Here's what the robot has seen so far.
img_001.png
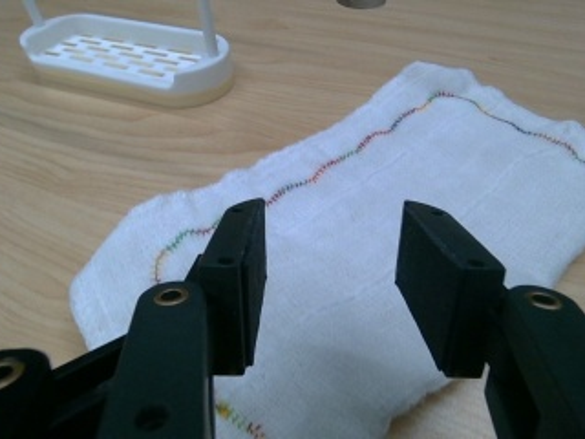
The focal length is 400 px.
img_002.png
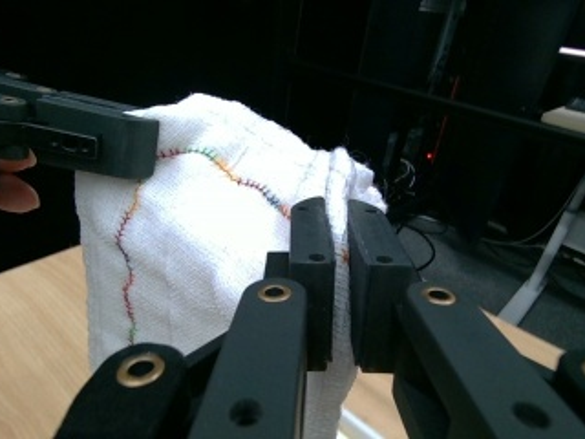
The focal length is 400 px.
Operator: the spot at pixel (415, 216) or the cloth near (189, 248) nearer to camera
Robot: cloth near (189, 248)
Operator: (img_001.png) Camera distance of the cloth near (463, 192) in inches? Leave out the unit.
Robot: 7.8
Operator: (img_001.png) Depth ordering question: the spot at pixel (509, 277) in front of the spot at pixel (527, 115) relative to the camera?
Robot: yes
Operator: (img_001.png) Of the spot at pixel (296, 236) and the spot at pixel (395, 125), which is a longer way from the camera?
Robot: spot at pixel (395, 125)
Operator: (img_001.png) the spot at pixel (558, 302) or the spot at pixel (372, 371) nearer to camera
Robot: spot at pixel (558, 302)
